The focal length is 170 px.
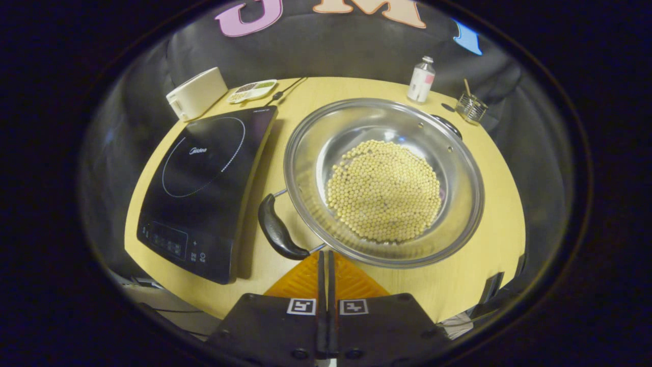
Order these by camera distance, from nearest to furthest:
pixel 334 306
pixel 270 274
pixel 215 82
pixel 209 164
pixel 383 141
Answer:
pixel 334 306
pixel 270 274
pixel 209 164
pixel 383 141
pixel 215 82

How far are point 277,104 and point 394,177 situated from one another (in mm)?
368

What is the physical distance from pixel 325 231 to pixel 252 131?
0.725 ft

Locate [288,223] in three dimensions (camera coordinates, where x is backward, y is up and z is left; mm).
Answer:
(-220, -57, 53)

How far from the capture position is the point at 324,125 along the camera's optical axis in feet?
0.75

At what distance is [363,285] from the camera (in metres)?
0.09

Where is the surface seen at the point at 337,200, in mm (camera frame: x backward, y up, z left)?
(-230, -20, -16)

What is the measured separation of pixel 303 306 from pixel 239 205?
0.534ft

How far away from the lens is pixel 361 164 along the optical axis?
0.26 m

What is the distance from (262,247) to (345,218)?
12.5 centimetres

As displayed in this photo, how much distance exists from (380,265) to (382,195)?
0.13 metres

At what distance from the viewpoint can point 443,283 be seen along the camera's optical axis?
6.21 inches

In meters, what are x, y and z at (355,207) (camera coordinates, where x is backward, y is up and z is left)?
(-0.223, -0.032, -0.040)

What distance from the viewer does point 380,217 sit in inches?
8.39

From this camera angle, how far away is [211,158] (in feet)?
0.70

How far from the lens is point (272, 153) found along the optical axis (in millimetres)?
286

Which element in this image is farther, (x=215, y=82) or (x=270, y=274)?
(x=215, y=82)

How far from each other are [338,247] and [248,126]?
0.26 meters

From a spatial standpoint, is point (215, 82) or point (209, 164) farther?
point (215, 82)

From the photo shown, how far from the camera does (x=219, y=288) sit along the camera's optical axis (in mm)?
164

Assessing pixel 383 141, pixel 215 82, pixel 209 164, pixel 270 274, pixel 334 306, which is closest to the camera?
pixel 334 306

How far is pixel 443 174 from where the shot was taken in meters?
0.22

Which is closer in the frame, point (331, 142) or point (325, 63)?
point (331, 142)
